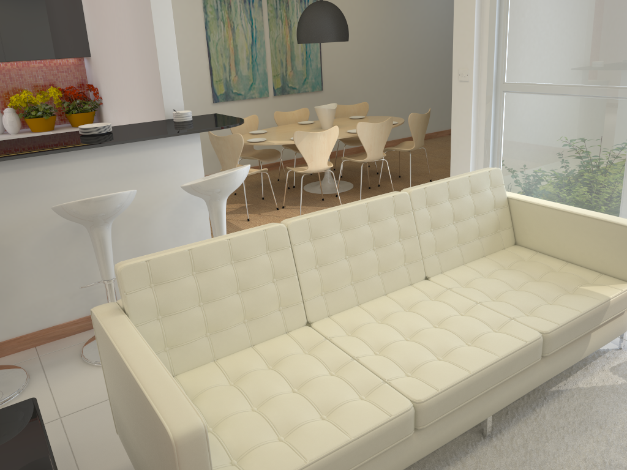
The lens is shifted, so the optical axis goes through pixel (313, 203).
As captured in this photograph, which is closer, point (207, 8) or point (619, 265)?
point (619, 265)

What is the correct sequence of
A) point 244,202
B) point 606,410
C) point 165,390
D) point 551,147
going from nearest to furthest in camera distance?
point 165,390
point 606,410
point 551,147
point 244,202

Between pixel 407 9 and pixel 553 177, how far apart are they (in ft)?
15.4

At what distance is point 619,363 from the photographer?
288cm

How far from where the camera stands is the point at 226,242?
93.9 inches

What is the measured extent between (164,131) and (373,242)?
1.65m

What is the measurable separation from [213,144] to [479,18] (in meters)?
2.86

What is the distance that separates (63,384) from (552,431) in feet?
8.23

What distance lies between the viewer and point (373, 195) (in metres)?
6.22

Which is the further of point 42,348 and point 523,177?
point 523,177

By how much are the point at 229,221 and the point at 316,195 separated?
1.22m

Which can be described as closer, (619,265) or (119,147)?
(619,265)

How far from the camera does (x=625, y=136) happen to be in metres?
4.20

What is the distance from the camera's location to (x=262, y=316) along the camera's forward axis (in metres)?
2.45

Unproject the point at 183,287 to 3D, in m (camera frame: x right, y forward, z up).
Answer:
(-0.54, 2.27, -0.36)

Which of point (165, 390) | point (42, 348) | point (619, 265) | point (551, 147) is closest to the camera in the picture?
point (165, 390)

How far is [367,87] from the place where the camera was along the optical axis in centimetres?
837

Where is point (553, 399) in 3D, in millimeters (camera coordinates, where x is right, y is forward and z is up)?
(1163, 2629, -955)

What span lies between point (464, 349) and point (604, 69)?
3002 millimetres

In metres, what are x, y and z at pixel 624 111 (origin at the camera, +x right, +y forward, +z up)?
(2.39, 4.17, 0.71)

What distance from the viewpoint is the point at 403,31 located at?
8527 mm

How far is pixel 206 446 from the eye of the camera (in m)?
1.52

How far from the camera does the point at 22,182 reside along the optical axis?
10.3 feet
